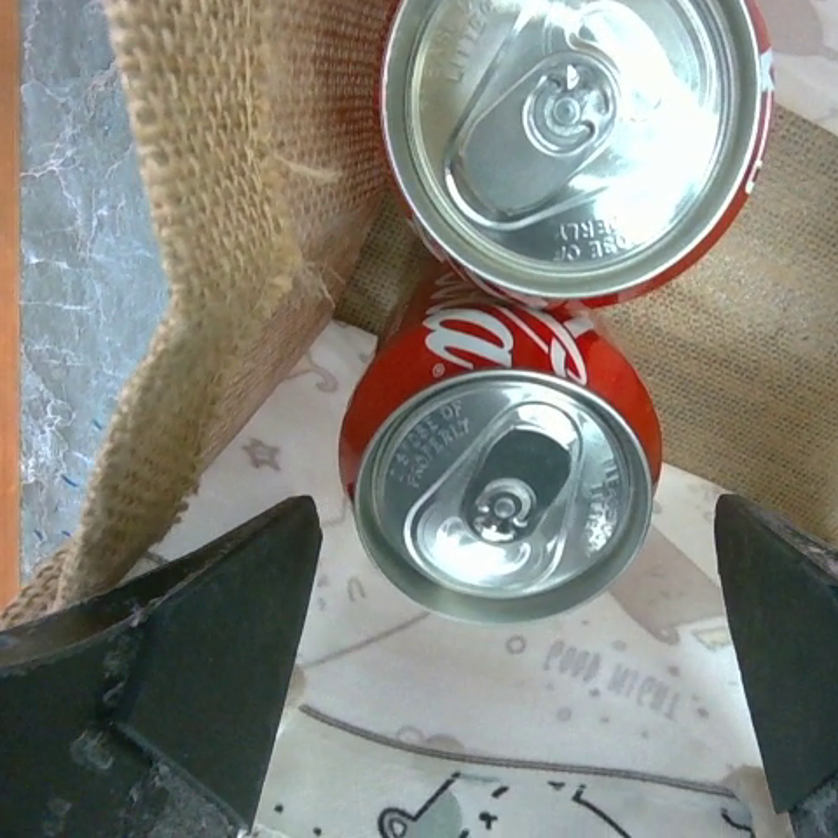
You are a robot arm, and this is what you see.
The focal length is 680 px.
If you want to line up with the red cola can at (x=576, y=140), is it a left or a right move? Answer: In this image, the red cola can at (x=576, y=140) sits on the gripper's right.
What is the forward (approach-axis) distance from the jaw tips to the red cola can at (x=576, y=140)? Answer: Only counting the approach direction, the red cola can at (x=576, y=140) is forward of the fingertip plane by 1.3 cm.
how far is the hand from the red Coca-Cola can at (x=500, y=446) at the finger tips Answer: The distance separating the red Coca-Cola can at (x=500, y=446) from the fingertips is 3.5 cm.
